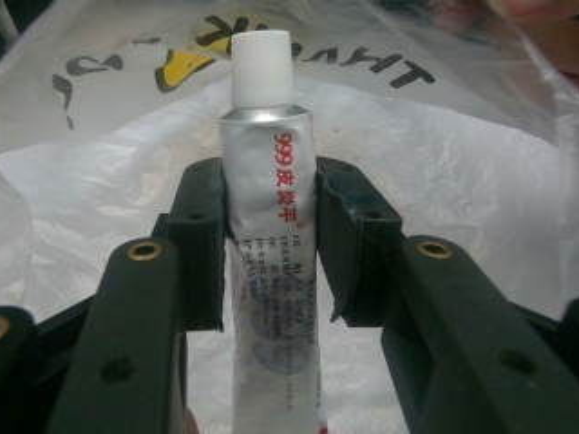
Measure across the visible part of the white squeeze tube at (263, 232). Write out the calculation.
True size ~ 2.1 cm
Opposite edges: (231, 234), (316, 231)
Size in the image = sqrt((316 - 231)**2 + (234 - 231)**2) = 85 px
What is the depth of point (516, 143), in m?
0.315
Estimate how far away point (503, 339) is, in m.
0.053
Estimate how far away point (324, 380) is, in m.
0.201
